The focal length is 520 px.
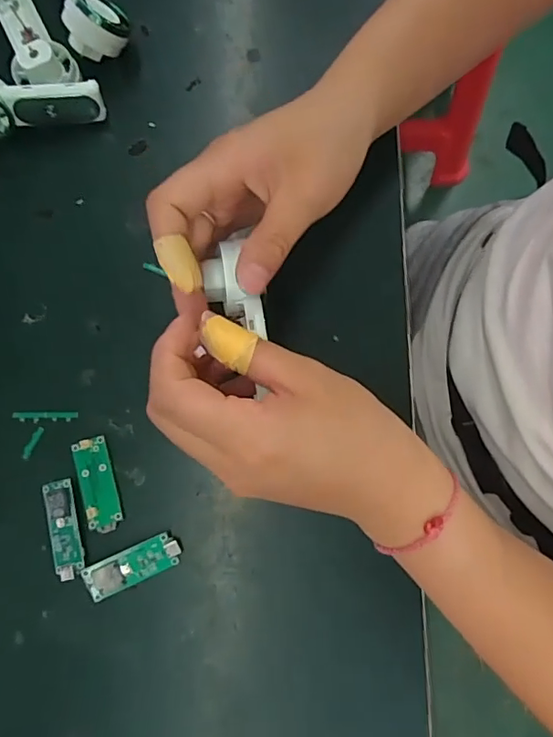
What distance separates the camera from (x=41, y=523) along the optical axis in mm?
282

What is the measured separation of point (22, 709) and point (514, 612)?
0.24 meters

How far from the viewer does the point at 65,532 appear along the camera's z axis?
276 millimetres

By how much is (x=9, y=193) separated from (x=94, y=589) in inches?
9.50

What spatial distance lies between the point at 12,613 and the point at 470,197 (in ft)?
3.74

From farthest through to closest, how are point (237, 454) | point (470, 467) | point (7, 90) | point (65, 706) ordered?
1. point (470, 467)
2. point (7, 90)
3. point (65, 706)
4. point (237, 454)

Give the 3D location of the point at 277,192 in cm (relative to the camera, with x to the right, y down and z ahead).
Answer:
(0.1, -7.9, 23.0)

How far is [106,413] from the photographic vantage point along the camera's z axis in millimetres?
293

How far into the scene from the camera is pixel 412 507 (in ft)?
0.71

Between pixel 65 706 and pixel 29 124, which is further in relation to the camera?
pixel 29 124

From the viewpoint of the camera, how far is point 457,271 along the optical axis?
0.40m

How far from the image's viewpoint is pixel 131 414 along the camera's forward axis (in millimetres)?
294

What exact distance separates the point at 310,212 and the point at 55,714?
279 mm

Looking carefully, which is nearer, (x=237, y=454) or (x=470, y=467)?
(x=237, y=454)

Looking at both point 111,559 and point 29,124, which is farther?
point 29,124

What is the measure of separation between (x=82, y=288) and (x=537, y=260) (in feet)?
0.88

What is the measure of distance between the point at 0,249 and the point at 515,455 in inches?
13.34

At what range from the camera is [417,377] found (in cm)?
39.9

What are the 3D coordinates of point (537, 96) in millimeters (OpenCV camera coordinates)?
(549, -574, 1086)

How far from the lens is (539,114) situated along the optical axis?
3.645ft

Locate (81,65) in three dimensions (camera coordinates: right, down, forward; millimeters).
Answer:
(-126, -196, 333)

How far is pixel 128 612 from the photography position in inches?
10.66

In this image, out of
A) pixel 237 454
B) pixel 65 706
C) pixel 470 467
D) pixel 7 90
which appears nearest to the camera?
pixel 237 454
